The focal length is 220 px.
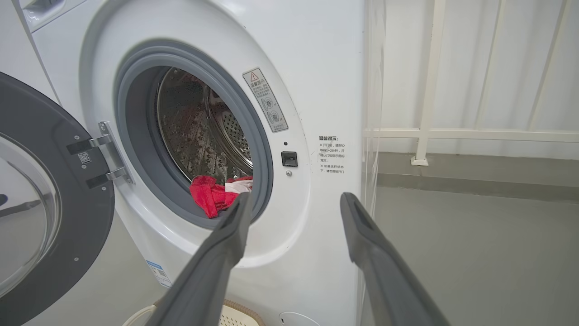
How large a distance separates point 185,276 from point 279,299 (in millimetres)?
430

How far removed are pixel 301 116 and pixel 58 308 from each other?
0.930 m

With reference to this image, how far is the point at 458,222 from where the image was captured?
2.443 ft

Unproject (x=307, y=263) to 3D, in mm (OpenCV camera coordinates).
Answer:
(28, 160, 346)

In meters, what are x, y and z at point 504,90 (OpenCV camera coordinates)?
(0.801, -0.271, 0.785)

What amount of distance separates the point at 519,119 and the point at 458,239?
1.803 feet

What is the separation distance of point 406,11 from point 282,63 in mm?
846

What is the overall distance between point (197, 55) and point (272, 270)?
35.8cm

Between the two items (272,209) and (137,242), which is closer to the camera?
(272,209)

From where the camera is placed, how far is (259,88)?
0.883ft

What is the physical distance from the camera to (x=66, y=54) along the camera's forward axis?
353mm

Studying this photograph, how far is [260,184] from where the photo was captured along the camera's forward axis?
0.334 meters

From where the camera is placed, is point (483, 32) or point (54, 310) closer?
point (54, 310)

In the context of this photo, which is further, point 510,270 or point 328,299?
point 510,270

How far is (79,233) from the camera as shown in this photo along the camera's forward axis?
15.96 inches

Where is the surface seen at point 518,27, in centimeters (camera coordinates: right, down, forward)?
(77.6, -46.1, 69.4)

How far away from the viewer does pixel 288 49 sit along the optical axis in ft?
0.726

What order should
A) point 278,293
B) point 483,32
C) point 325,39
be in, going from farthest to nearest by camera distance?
1. point 483,32
2. point 278,293
3. point 325,39

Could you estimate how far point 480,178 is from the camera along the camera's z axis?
0.836 metres

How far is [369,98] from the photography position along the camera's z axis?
0.241 m

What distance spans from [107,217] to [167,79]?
0.312 meters

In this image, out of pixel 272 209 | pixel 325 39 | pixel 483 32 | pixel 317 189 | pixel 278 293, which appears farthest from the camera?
pixel 483 32

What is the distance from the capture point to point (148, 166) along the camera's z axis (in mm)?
454
